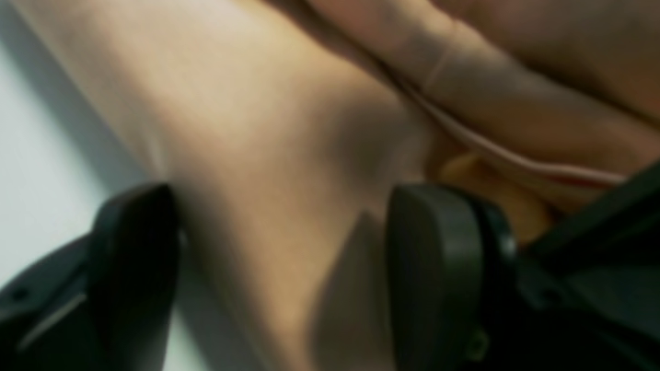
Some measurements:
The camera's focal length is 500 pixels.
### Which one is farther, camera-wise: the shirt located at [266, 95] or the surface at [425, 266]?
the shirt located at [266, 95]

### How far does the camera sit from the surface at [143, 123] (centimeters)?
approximately 11.6 cm

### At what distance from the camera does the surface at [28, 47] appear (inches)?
approximately 5.1 in

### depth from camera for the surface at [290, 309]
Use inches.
approximately 3.9 in

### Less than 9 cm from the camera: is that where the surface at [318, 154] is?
nope

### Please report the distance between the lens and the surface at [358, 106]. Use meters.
approximately 0.125 m

